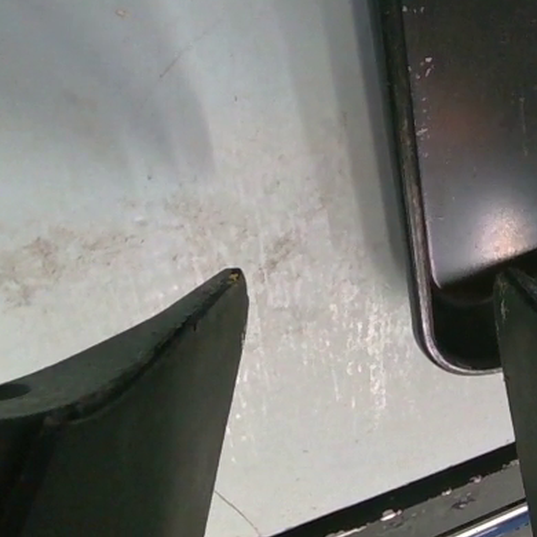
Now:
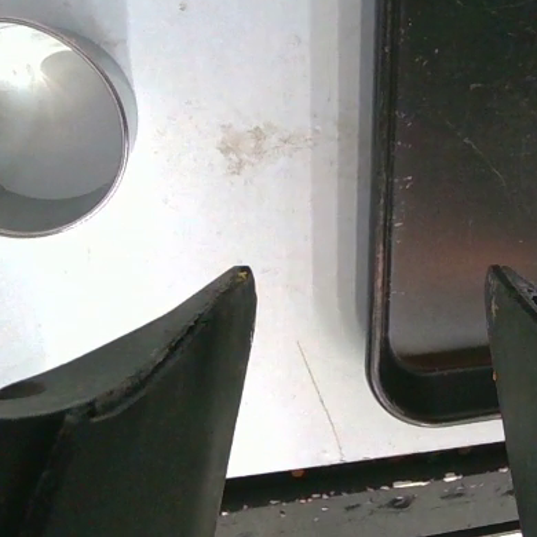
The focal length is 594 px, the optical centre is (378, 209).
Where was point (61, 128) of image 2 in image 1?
out of view
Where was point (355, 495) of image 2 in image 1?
out of view
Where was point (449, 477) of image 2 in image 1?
[387, 515]
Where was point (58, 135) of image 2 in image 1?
out of view
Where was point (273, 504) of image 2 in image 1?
out of view
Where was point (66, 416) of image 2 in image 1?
on the gripper
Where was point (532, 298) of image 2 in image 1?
on the gripper
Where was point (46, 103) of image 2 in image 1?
out of view
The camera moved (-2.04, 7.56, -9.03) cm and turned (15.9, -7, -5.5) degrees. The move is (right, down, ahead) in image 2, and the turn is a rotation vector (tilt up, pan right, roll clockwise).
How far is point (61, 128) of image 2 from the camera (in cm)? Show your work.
Same point in image 1: out of view, so can't triangulate
Depth ≈ 22.3 cm
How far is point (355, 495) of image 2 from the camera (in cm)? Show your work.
Same point in image 1: out of view, so can't triangulate
Depth ≈ 31.0 cm
